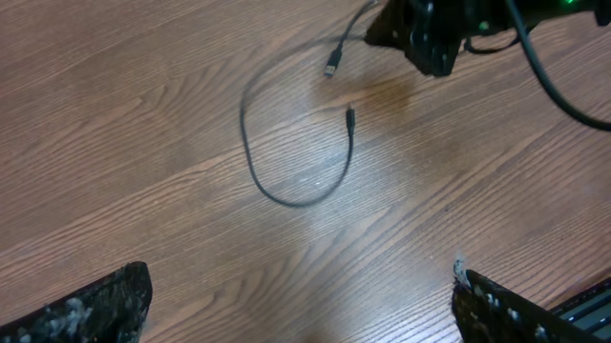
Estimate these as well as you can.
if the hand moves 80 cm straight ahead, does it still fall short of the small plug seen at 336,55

No.

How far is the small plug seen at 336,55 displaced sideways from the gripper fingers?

Right by 4.2 cm.

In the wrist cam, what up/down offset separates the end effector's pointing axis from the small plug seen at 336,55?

Up by 2.7 cm.

